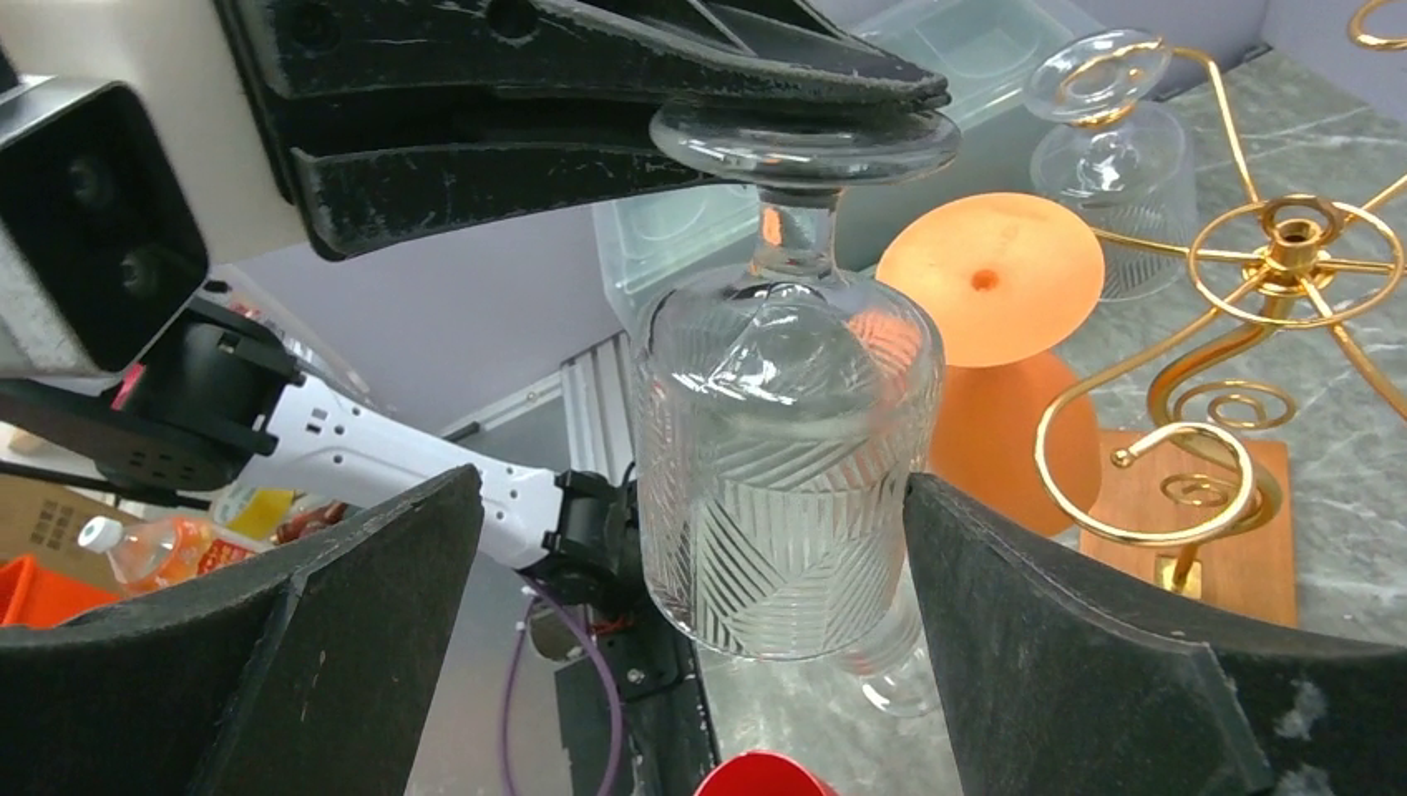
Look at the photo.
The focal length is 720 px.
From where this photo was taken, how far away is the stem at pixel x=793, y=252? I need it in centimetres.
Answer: Maybe 14.3 centimetres.
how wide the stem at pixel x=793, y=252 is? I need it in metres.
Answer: The stem at pixel x=793, y=252: about 0.014 metres.
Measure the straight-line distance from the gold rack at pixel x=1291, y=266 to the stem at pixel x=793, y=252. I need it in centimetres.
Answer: I get 19.3 centimetres.
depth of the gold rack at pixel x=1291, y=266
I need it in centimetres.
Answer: Depth: 23.1 centimetres.
